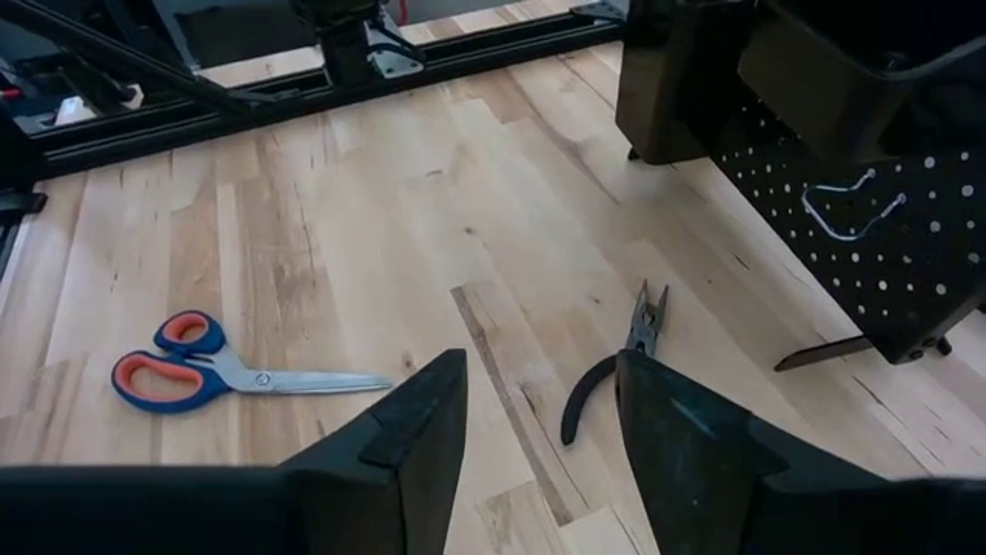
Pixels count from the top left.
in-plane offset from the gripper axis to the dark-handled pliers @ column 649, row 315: Right by 11 cm and down by 10 cm.
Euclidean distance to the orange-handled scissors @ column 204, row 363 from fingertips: 34 cm.
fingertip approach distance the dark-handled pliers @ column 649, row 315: 25 cm.
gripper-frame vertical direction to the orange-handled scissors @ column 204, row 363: Down.
